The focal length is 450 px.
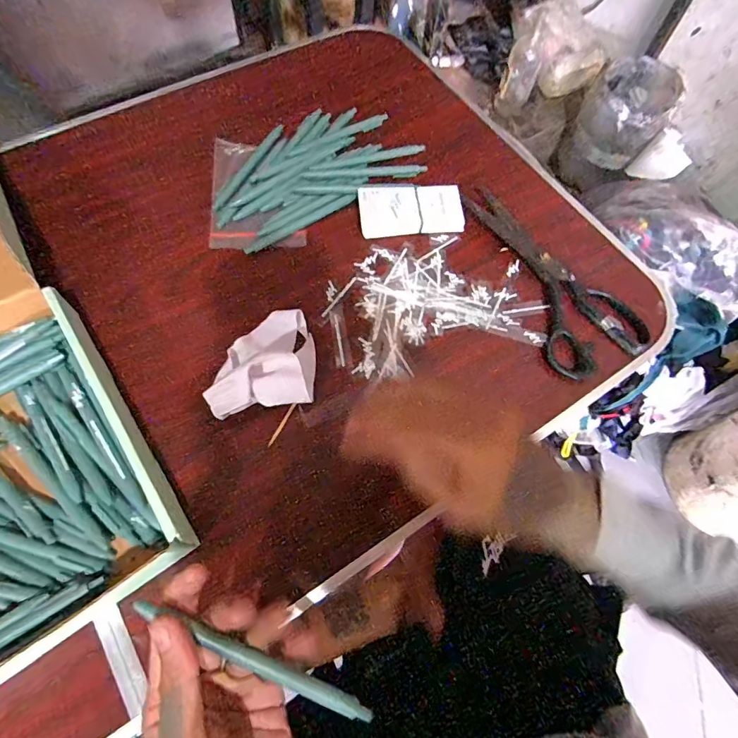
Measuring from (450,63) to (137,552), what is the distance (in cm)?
148.8

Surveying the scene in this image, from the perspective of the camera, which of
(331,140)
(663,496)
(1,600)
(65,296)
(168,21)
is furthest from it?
(168,21)

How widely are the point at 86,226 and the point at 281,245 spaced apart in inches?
7.37

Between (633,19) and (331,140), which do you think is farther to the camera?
(633,19)

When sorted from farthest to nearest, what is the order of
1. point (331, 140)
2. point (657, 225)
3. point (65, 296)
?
point (657, 225)
point (331, 140)
point (65, 296)

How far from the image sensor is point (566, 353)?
0.436 metres

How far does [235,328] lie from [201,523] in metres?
0.181

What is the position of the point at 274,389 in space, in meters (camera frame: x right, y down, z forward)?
(-0.081, 0.017, 0.386)

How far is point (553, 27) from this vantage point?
3.822ft

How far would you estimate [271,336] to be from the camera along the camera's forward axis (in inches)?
16.72

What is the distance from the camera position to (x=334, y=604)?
13.63 inches

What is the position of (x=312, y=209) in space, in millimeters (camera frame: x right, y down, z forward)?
(-61, -174, 490)

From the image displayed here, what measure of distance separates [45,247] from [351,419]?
325mm

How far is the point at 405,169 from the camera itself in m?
0.515

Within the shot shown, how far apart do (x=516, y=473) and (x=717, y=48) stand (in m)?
1.258

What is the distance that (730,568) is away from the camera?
0.925 ft

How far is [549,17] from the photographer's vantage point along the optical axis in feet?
3.778

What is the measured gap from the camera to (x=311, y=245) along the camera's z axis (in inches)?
18.68

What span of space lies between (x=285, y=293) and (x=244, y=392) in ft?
0.396

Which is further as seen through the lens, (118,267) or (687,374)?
(687,374)

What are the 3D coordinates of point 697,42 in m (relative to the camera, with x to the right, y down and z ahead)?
(0.793, -0.788, 1.081)

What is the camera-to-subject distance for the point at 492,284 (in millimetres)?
471

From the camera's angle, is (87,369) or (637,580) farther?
(87,369)
